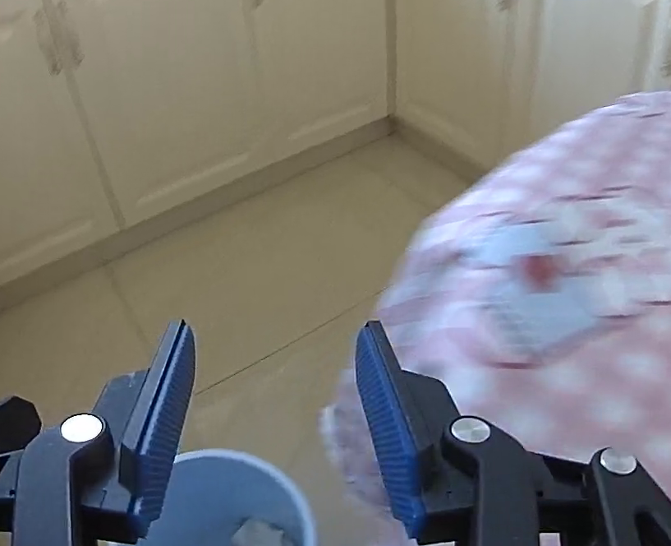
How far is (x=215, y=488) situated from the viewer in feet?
2.12

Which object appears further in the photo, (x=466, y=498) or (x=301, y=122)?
(x=301, y=122)

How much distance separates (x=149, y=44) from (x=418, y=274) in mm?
922

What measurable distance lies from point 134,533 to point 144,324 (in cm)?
108.2

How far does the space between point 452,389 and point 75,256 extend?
1.19 meters

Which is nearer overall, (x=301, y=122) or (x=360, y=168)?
(x=301, y=122)

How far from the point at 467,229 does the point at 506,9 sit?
3.192 ft

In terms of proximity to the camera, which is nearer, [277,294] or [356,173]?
[277,294]

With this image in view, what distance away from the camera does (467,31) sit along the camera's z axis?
109.1cm

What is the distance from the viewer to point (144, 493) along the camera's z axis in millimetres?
74

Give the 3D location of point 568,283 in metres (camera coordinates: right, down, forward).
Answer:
(0.094, 0.006, 0.189)

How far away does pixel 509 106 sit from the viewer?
1113 millimetres

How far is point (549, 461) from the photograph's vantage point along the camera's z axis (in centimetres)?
8.3

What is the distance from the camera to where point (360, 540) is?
2.475 feet

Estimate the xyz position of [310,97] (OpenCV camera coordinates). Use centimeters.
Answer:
(-6.2, -45.8, 127.6)

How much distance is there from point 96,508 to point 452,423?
61 mm

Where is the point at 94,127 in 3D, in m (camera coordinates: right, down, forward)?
(-0.515, -0.307, 0.972)

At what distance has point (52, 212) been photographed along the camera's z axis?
1.03m

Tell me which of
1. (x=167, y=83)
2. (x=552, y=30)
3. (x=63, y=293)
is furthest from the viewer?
(x=63, y=293)

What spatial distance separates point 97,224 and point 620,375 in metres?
1.19

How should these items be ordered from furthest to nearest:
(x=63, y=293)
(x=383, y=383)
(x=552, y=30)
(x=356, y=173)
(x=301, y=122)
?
(x=356, y=173), (x=301, y=122), (x=63, y=293), (x=552, y=30), (x=383, y=383)

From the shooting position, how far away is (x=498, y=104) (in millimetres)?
1143

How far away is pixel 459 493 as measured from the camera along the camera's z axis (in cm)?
7.6
